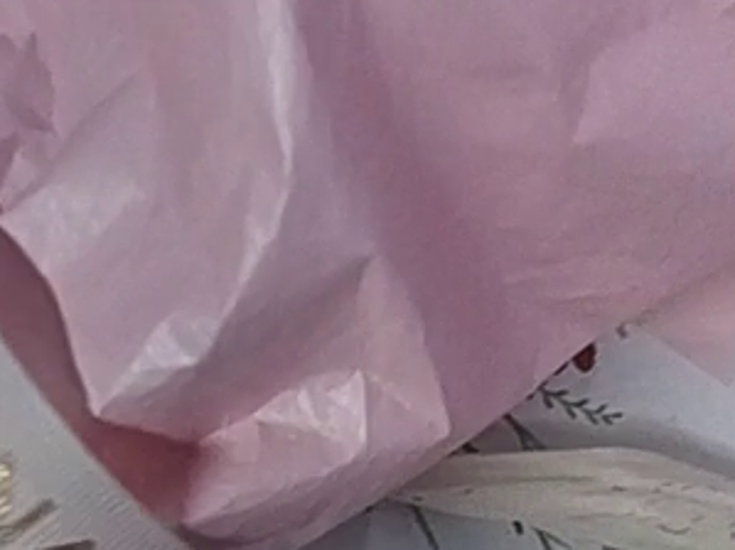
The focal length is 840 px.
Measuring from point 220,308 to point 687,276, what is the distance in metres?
0.070

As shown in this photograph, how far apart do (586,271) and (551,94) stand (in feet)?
0.103

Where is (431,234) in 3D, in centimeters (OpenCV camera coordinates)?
(0.7, -0.5, 9.5)

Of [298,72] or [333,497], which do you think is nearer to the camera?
[298,72]

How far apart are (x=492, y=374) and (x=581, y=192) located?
0.028 meters

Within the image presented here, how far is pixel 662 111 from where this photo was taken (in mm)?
95

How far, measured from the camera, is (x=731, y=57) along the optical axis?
9.6 cm

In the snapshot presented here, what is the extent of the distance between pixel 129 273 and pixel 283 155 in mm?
25

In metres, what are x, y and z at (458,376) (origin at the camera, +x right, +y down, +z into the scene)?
(0.011, 0.012, 0.102)

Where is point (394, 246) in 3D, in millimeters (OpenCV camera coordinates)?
(3, -3, 87)

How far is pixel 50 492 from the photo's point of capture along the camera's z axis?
0.085 metres

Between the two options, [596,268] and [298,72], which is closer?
[298,72]

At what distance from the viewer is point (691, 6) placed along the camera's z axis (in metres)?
0.093

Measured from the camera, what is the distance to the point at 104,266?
93 millimetres

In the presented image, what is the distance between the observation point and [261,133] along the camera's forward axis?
0.259 ft

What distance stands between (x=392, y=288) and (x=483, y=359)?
26 mm

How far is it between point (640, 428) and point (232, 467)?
0.085 metres

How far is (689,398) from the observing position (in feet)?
0.487

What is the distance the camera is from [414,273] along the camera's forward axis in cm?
9.1

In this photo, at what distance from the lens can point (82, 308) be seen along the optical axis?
0.295 feet
